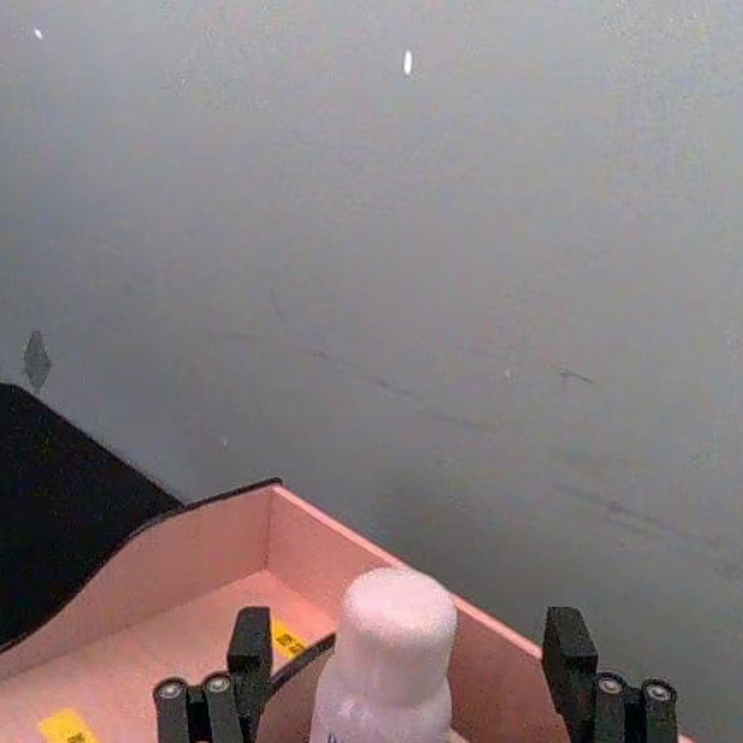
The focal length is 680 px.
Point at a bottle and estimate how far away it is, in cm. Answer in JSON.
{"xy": [385, 681], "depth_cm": 19.4}
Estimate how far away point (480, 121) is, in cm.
34.6
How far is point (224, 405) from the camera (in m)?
0.544
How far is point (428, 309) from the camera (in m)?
0.394
